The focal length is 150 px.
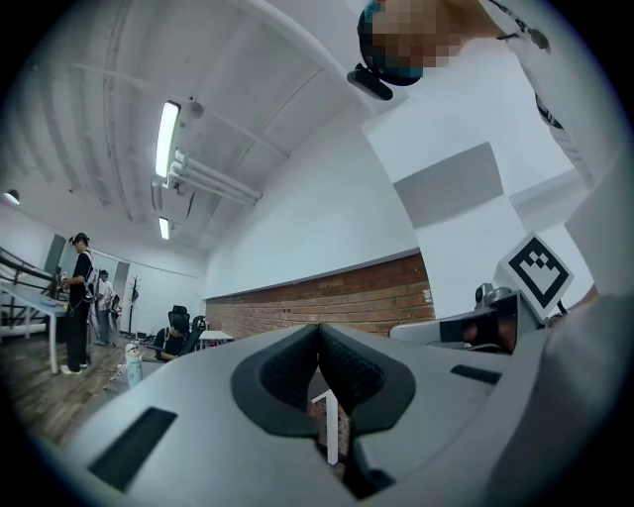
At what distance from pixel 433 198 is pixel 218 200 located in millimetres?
3233

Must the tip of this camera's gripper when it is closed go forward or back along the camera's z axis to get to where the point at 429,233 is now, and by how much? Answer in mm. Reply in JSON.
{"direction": "forward", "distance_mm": 439}

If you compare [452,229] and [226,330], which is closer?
[452,229]

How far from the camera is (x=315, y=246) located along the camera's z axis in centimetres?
105.5

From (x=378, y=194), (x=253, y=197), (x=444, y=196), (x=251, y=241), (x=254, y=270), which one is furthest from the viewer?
(x=253, y=197)

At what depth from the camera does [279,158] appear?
6.386ft

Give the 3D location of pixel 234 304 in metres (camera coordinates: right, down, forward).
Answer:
(-1.349, 0.860, 2.186)

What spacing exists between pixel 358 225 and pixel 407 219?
0.281 m

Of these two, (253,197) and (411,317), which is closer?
(411,317)

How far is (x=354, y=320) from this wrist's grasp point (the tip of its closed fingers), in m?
0.857

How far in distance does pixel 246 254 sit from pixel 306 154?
58.36 inches

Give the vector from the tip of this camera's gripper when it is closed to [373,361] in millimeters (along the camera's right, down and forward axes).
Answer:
(17, -5, -55)

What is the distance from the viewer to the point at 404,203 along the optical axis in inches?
21.77

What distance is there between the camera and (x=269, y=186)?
2.008 m

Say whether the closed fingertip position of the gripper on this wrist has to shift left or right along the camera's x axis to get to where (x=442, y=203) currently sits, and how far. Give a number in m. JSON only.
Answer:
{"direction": "right", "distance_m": 0.514}

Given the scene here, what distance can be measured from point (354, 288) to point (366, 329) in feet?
0.839

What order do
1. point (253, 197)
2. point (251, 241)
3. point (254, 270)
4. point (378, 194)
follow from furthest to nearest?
point (253, 197), point (251, 241), point (254, 270), point (378, 194)

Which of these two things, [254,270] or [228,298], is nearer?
[254,270]

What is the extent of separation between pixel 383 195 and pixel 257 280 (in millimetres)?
1419

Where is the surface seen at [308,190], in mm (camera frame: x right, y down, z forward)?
(-78, -560, 1305)

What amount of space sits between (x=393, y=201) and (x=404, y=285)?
17.99 inches

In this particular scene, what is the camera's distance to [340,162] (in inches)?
44.04

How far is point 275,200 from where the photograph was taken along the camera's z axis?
1713mm

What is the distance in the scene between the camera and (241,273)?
1.891m

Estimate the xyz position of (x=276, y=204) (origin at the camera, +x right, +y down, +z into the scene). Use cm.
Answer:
(-47.1, -55.6, 167.6)

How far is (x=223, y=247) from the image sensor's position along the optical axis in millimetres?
3073

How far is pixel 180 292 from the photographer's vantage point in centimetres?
338.9
